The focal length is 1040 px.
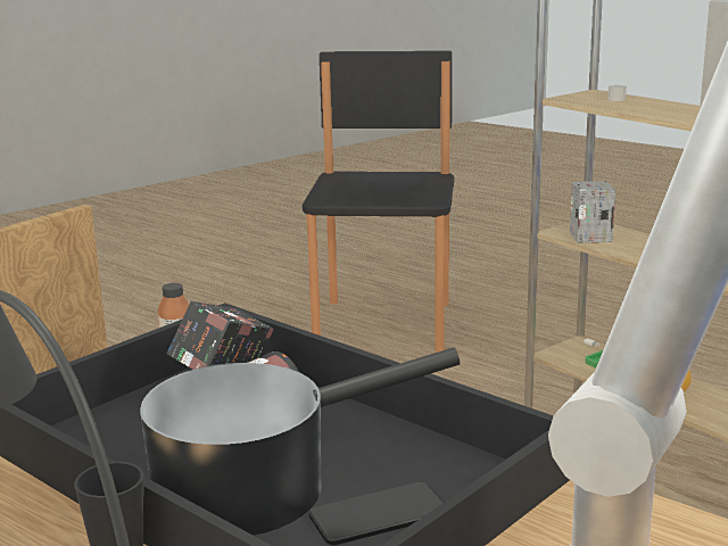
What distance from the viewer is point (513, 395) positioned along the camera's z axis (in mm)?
2893

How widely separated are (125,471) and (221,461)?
0.099 metres

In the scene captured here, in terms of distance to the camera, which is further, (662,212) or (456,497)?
(456,497)

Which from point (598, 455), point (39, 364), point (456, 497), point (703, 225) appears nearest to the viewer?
point (703, 225)

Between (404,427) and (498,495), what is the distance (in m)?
0.262

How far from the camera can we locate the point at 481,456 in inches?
49.80

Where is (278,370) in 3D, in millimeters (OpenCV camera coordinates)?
(-103, 116, 1249)

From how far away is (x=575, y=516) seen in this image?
0.963 m

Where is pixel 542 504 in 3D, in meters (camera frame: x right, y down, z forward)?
(0.199, 0.259, 1.169)

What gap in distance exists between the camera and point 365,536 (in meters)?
1.108

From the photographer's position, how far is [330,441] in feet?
4.290

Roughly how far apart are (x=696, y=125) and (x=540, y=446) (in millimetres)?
461

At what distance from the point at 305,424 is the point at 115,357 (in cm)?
40.9

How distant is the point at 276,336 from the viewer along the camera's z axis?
1488mm

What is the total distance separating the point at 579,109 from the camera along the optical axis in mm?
2129

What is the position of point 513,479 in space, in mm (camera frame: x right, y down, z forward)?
(160, 220, 1113)

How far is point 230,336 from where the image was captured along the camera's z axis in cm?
131.5

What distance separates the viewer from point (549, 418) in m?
1.202

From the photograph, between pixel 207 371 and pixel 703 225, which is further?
pixel 207 371

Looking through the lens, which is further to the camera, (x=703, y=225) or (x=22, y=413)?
(x=22, y=413)

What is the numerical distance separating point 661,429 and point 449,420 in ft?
1.446

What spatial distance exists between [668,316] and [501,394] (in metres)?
2.087

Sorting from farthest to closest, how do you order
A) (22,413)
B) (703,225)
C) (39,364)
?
(39,364) → (22,413) → (703,225)
